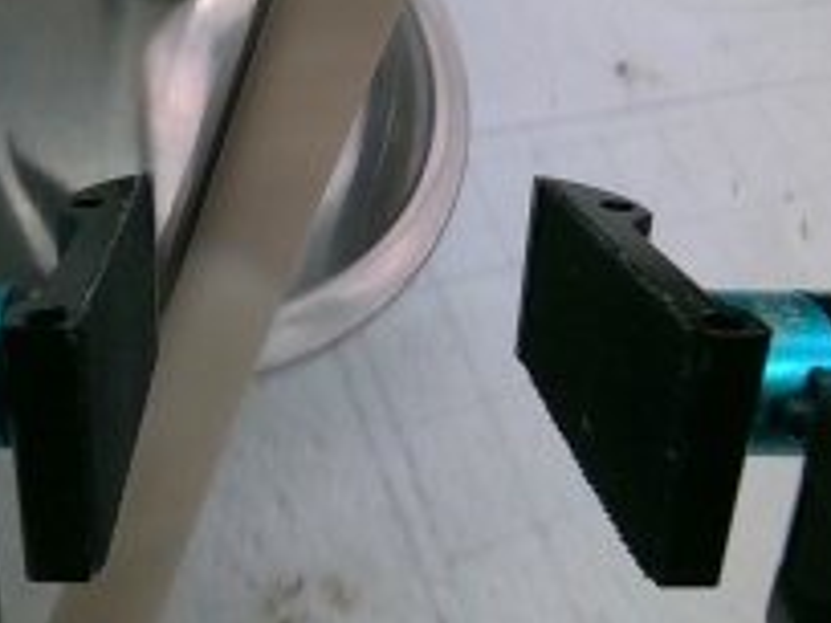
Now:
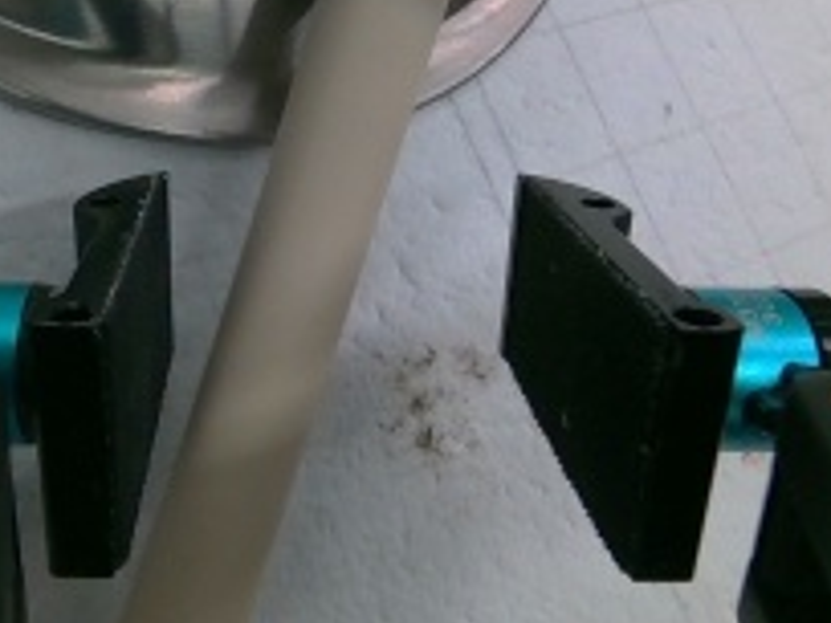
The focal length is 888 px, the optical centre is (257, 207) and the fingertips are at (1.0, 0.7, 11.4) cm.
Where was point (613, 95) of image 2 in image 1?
[484, 346]
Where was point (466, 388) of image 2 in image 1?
[330, 616]
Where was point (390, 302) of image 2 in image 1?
[267, 531]
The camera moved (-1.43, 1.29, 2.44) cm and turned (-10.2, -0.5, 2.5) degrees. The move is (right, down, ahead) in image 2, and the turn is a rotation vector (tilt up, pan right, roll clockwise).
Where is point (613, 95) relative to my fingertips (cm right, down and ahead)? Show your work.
Same point in image 1: (484, 346)
Lens distortion: small
Corrected for the turn = (484, 346) rotated by (10.2, 0.5, -2.5) degrees = (492, 177)
Shift in x = 492 - 613 = -121 px
Pixels from centre = 492 - 257 = 235 px
Depth = (focal length * move right - pixels from centre * move ahead) / shift = (888 * (-1.43) - 235 * 2.44) / (-121) = (-1269.84 - 573.4) / (-121) = -1843.24 / (-121) = 15.2 cm
Right of the camera = (x - centre x) * depth / focal length = (613 - 257) * 15.2 / 888 = 6.1 cm
Down from the camera = (y - centre y) * depth / focal length = (95 - 207) * 15.2 / 888 = -1.9 cm
Offset = (right, down, depth) - fingertips = (6.1, -1.9, 15.2) - (1.0, 0.7, 11.4) = (5.1, -2.6, 3.8) cm
If I closed now, would that point be between the fingertips? no
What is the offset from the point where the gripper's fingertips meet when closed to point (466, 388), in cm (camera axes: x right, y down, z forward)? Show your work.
Same point in image 1: (330, 616)
Lens distortion: small
Corrected for the turn = (330, 616) rotated by (10.2, 0.5, -2.5) degrees = (346, 434)
Shift in x = 346 - 466 = -120 px
Pixels from centre = 346 - 257 = 89 px
Depth = (focal length * move right - pixels from centre * move ahead) / shift = (888 * (-1.43) - 89 * 2.44) / (-120) = (-1269.84 - 217.16) / (-120) = -1487 / (-120) = 12.4 cm
Right of the camera = (x - centre x) * depth / focal length = (466 - 257) * 12.4 / 888 = 2.9 cm
Down from the camera = (y - centre y) * depth / focal length = (388 - 207) * 12.4 / 888 = 2.5 cm
Offset = (right, down, depth) - fingertips = (2.9, 2.5, 12.4) - (1.0, 0.7, 11.4) = (1.9, 1.8, 1.0) cm
If I closed now, would that point be between the fingertips? no
